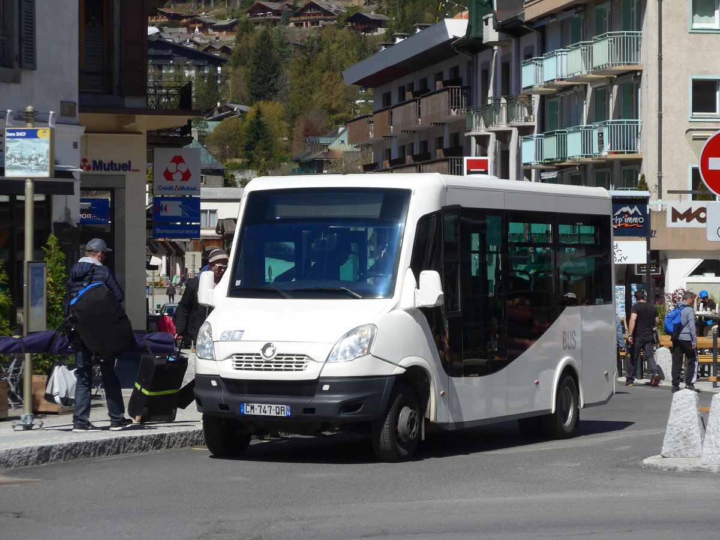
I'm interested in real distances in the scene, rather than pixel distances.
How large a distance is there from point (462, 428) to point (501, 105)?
45.0 m

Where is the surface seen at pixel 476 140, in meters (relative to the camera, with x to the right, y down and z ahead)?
(5.45, -6.10, 59.38)

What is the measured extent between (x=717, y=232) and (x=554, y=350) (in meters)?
2.13

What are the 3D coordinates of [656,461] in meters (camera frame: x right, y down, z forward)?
(2.55, 1.65, 10.89)

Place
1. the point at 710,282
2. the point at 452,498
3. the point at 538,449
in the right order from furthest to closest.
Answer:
1. the point at 710,282
2. the point at 538,449
3. the point at 452,498

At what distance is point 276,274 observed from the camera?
11.3 meters

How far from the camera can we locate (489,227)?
483 inches

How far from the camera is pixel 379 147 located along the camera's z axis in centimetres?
7444

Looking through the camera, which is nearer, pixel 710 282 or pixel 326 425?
pixel 326 425

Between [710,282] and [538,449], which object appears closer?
[538,449]

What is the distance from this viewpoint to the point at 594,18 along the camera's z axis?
160 feet

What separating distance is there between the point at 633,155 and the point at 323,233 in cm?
3532

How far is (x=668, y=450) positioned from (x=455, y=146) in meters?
51.0

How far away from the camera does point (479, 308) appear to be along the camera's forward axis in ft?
39.4

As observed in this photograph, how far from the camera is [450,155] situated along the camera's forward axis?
61.6 m

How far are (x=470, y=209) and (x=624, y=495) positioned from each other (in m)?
3.68

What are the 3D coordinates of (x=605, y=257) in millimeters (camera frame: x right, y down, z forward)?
(2849, -150, 14664)

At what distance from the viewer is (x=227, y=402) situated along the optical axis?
10.6 metres

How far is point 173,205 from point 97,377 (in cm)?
1337

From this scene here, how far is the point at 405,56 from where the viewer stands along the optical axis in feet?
210

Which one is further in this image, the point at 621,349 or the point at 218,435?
the point at 621,349

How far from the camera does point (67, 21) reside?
737 inches

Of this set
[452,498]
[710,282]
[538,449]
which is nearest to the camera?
[452,498]
